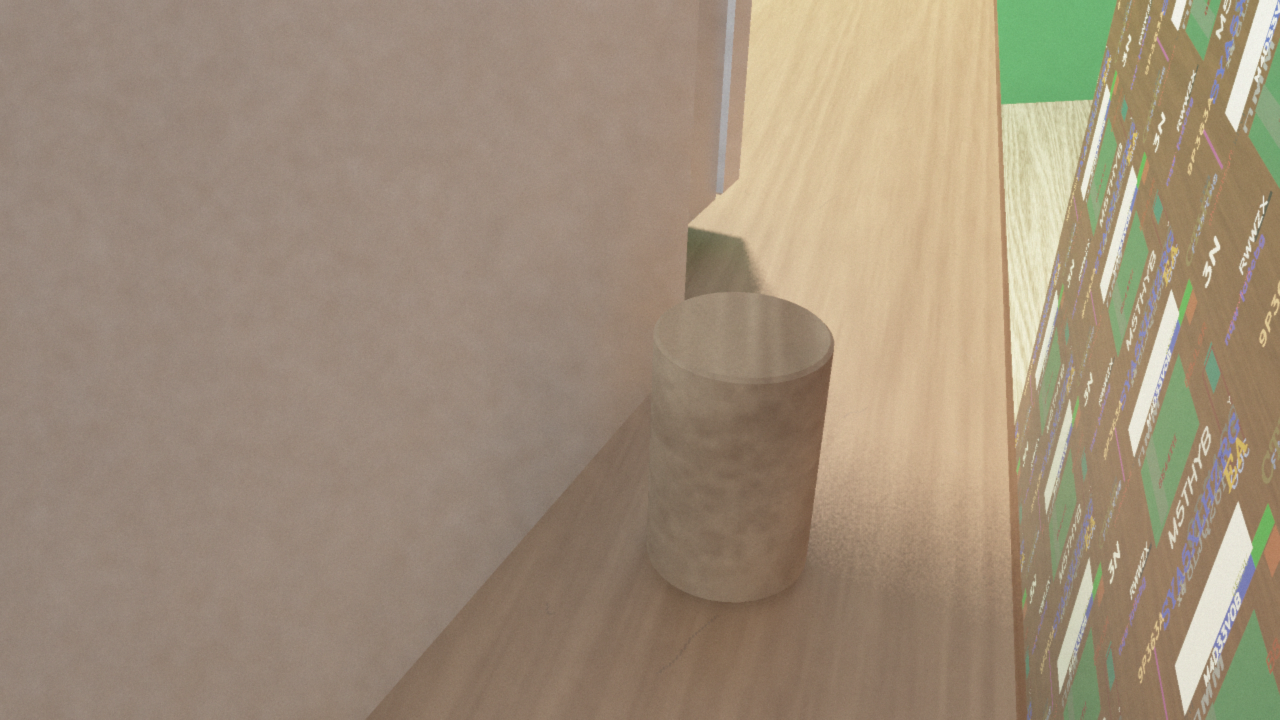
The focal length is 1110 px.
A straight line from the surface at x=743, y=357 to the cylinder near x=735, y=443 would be 1.3 cm long.
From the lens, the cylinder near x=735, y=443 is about 16.6 cm away.
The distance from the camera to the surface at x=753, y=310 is 17.8 cm.
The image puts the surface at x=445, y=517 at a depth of 16.8 cm.
